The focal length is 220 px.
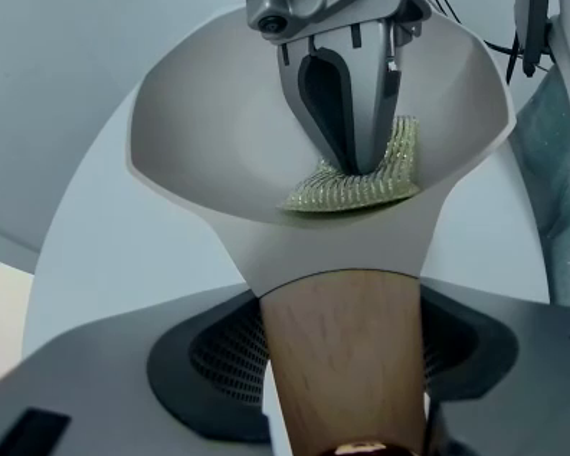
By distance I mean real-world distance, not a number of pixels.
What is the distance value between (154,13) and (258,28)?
85.1cm

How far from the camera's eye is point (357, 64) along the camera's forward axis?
0.097 m

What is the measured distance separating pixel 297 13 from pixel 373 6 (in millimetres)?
46

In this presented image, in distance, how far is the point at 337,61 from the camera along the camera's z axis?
10.5cm

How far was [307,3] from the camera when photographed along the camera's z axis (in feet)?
0.260

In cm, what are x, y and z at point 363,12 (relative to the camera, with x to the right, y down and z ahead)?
(3.6, -11.0, 7.2)

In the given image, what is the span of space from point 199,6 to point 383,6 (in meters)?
0.763

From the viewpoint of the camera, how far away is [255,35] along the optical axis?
193 mm

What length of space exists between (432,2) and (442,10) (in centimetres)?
3.4

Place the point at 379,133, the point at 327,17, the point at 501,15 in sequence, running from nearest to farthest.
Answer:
the point at 327,17, the point at 379,133, the point at 501,15

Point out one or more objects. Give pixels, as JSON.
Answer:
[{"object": "pale pan", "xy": [197, 131]}]

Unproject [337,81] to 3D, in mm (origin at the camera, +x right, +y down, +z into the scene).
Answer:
(37, -111, 136)

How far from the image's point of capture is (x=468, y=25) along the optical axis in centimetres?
26.8

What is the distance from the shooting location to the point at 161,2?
451 mm

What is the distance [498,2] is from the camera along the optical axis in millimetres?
173

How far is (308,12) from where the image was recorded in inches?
3.25

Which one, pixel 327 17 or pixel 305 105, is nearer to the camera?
pixel 327 17
